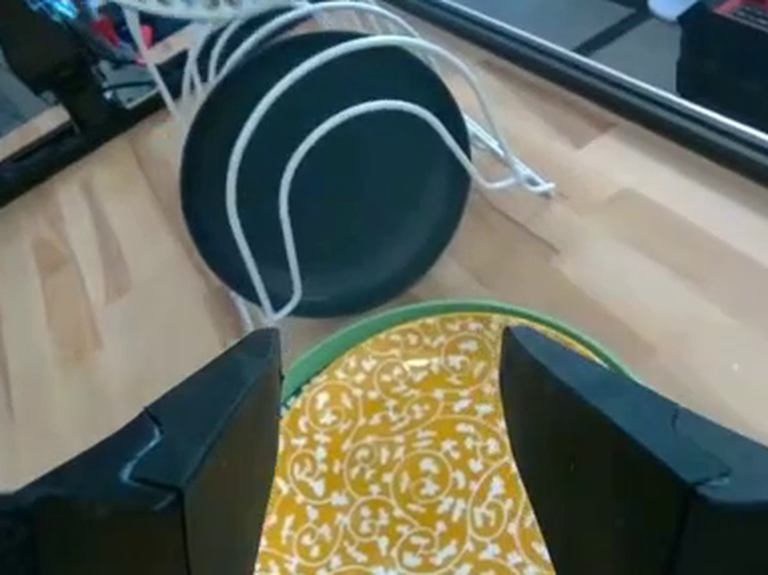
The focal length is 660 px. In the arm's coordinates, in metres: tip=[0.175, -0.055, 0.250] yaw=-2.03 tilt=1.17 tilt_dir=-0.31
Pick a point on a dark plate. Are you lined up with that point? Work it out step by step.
Dark plate: pixel (323, 171)
Going straight down, the gripper lands: below the picture
Offset right in the picture ≈ -0.085 m
Offset up in the picture ≈ 0.269 m
Picture right, in the arm's axes = (cos(yaw), sin(yaw)) = (cos(-2.03), sin(-2.03)) = (-0.443, -0.896)
Picture up, in the arm's axes = (-sin(yaw), cos(yaw)) = (0.896, -0.443)
Move = offset right * picture right + offset up * picture up = -0.085 * (-0.443, -0.896) + 0.269 * (0.896, -0.443) = (0.279, -0.043) m
Goal = tip + move = (0.175, -0.055) + (0.279, -0.043) = (0.454, -0.098) m
Length of the move = sqrt(0.279^2 + (-0.043)^2) = 0.282 m
Lined up (within 0.02 m)? 0.282 >= 0.02, so no
